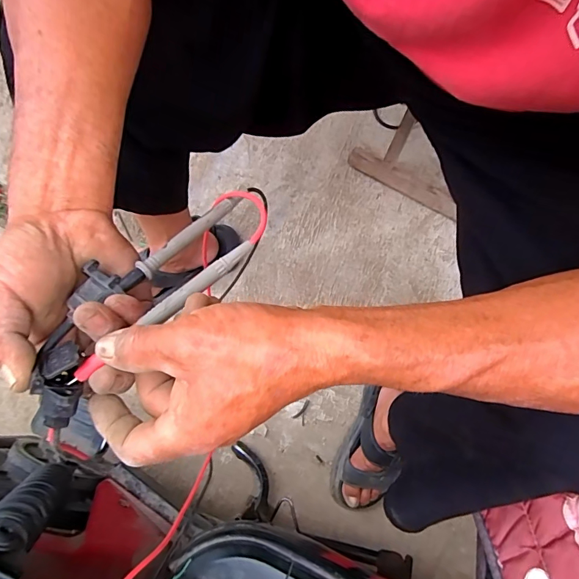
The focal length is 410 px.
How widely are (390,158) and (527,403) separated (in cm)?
62.0

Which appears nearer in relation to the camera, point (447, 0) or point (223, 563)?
point (447, 0)

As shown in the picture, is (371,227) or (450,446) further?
(371,227)

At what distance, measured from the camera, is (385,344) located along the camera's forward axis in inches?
8.12

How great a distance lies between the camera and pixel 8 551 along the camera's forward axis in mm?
267

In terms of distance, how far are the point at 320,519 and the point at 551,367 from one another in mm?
648

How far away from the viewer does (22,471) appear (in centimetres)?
49.9

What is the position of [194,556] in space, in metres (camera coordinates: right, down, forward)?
(-0.096, 0.274, 0.394)

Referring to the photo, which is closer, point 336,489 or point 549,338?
point 549,338

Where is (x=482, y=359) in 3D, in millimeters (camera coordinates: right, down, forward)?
(103, 38, 210)

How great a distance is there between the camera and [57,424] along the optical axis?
0.766ft

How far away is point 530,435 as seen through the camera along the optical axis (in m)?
0.291

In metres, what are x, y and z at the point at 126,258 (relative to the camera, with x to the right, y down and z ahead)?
(-0.111, -0.019, 0.287)

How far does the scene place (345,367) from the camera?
0.681ft

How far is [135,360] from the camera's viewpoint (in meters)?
0.211

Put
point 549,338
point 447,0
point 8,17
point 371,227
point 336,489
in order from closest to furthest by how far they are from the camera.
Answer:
point 549,338
point 447,0
point 8,17
point 336,489
point 371,227

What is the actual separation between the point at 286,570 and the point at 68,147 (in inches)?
16.46

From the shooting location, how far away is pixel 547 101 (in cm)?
24.4

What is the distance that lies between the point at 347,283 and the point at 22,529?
23.99 inches

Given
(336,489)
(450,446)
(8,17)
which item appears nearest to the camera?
(8,17)

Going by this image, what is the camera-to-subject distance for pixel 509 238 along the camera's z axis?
35.9cm

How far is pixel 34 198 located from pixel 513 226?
37.1cm

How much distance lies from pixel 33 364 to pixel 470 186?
38.4 centimetres
